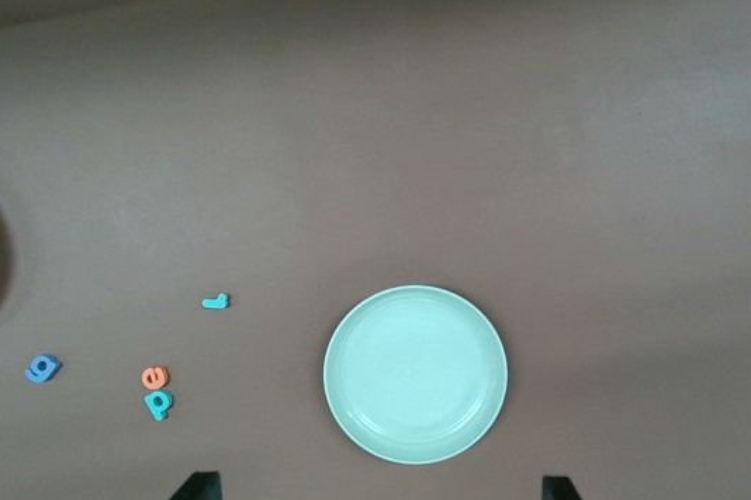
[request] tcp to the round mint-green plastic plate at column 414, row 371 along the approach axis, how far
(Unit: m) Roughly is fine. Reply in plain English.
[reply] Projected onto the approach axis, the distance from the fingertips to the round mint-green plastic plate at column 414, row 371 comes to 0.44 m.
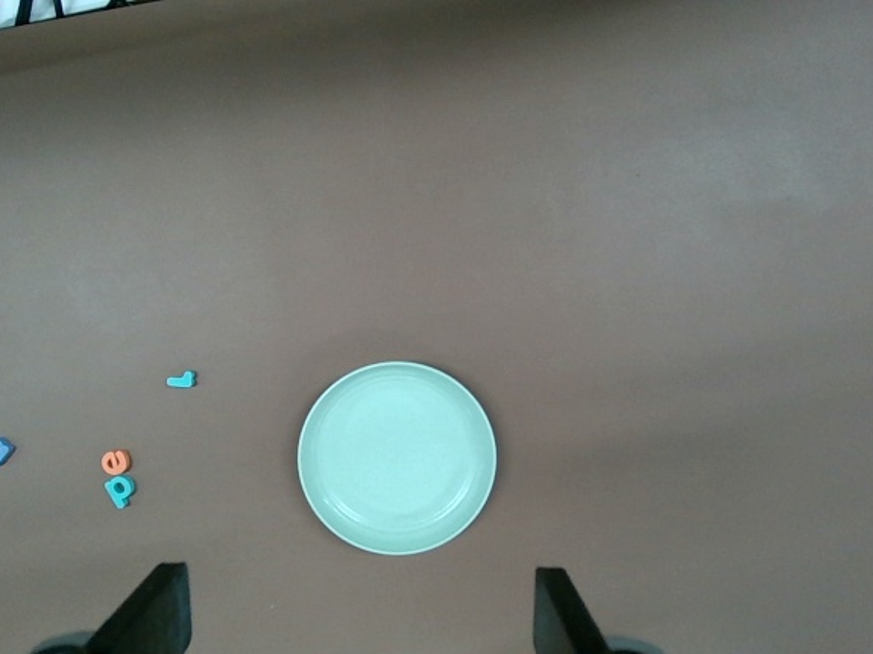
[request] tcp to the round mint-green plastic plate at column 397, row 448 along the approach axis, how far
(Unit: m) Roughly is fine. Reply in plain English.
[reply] Projected onto the approach axis, the distance from the fingertips to the round mint-green plastic plate at column 397, row 448 comes to 0.44 m.
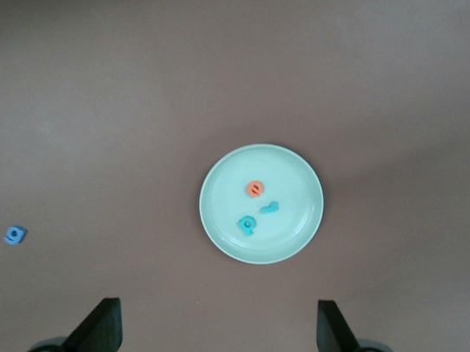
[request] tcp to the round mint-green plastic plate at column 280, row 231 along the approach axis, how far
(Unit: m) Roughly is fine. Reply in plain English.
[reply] Projected onto the approach axis, the distance from the fingertips to the round mint-green plastic plate at column 280, row 231 comes to 0.40 m.
